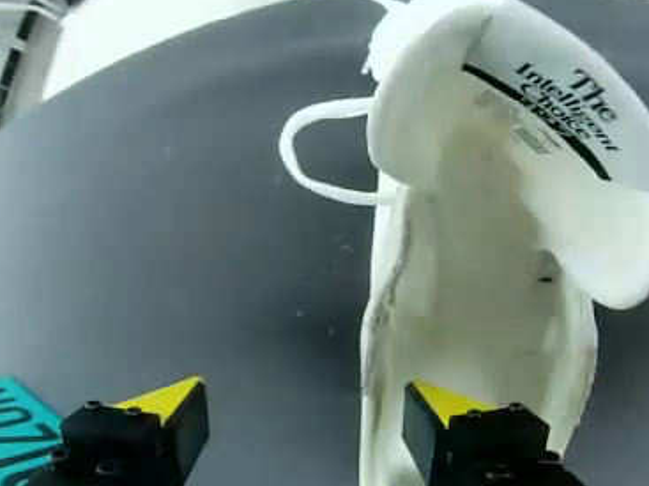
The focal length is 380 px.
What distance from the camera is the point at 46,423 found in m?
0.284

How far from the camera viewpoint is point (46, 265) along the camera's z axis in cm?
32.6

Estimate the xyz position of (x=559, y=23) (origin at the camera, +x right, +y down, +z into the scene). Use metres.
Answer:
(0.155, -0.142, 0.177)

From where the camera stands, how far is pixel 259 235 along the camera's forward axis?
9.24 inches

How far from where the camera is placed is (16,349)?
0.353 metres

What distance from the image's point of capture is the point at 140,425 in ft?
0.234

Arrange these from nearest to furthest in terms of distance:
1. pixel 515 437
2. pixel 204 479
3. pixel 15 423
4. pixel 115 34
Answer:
pixel 515 437 < pixel 204 479 < pixel 15 423 < pixel 115 34

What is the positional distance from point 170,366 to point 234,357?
0.061 metres

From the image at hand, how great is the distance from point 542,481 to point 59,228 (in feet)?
1.386

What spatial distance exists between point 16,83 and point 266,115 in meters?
3.146

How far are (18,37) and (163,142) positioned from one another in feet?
10.981

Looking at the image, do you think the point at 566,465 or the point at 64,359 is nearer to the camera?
the point at 566,465

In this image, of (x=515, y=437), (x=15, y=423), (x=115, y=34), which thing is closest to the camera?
(x=515, y=437)

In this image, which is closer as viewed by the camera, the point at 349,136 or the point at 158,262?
the point at 349,136

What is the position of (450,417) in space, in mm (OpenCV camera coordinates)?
(31, 43, 81)

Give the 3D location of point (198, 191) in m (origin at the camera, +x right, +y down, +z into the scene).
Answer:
(-0.089, -0.037, 0.255)

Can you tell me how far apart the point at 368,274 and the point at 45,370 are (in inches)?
15.13

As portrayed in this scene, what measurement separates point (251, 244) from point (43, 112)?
388 millimetres

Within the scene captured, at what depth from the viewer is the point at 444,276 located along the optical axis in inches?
5.45

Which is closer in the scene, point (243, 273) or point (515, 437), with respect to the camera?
point (515, 437)

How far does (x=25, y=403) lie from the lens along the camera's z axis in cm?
30.7

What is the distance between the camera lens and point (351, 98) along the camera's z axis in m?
0.221

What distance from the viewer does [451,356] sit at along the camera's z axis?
0.461ft
